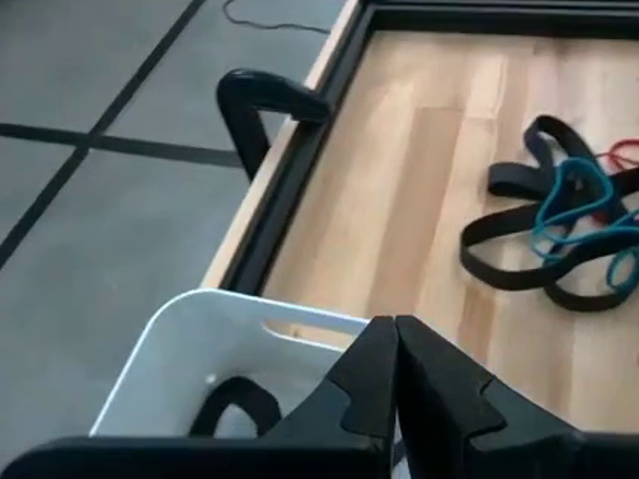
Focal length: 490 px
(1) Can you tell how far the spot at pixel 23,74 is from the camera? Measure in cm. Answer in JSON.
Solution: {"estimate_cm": 226.4}
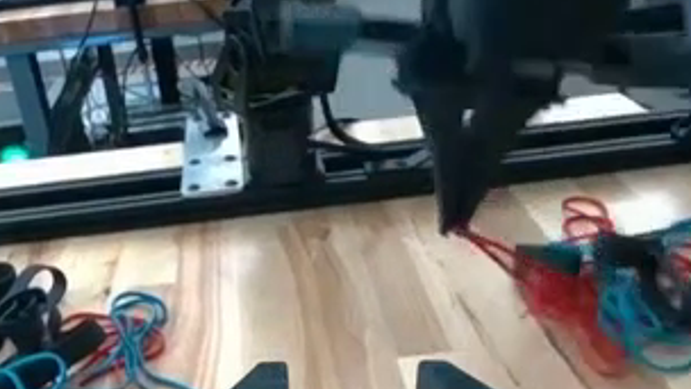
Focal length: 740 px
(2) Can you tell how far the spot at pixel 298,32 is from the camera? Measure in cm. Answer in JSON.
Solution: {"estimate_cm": 32.7}
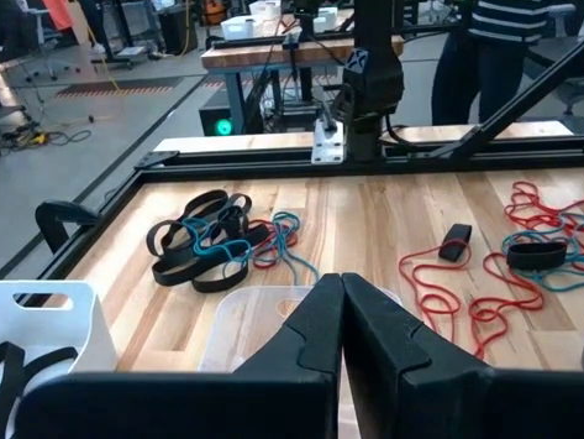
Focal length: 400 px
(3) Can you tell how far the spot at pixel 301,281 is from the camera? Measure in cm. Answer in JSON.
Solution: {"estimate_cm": 43.7}
